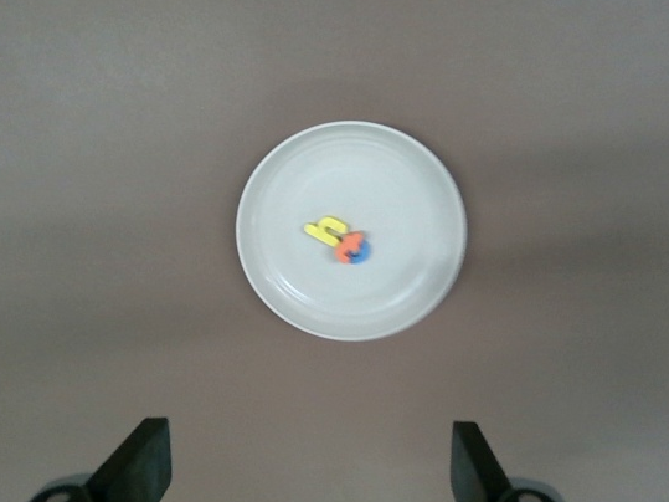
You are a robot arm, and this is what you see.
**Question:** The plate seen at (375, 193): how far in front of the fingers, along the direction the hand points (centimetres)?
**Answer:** 27.2 cm in the pointing direction.

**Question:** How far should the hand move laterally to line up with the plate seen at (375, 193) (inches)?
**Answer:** 1.5 in right or so.

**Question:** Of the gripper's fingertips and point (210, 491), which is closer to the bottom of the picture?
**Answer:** Point (210, 491) is nearer the bottom of the picture than the gripper's fingertips.

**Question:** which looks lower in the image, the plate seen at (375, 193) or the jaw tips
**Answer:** The jaw tips are lower in the image.

